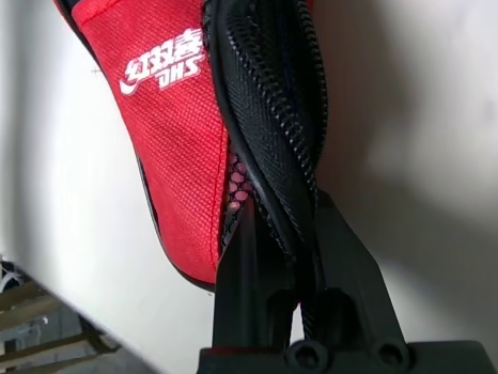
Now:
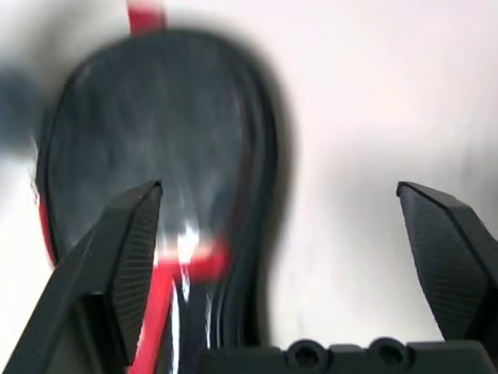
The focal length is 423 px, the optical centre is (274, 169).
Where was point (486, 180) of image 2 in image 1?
out of view
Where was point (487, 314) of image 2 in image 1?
on the gripper
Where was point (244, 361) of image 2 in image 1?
on the gripper
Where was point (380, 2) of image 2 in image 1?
out of view
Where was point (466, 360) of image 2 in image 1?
on the gripper
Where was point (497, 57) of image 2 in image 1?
out of view
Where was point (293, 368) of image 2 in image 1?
on the gripper
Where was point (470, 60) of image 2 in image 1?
out of view
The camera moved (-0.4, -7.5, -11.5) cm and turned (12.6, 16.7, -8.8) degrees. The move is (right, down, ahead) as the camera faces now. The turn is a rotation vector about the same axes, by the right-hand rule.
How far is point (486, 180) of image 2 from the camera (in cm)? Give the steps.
Match in image 1: out of view, so can't triangulate
Depth by eye ≈ 20.8 cm
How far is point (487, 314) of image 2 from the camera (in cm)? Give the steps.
Match in image 1: it moves with the camera, so can't triangulate
Depth by eye ≈ 8.7 cm
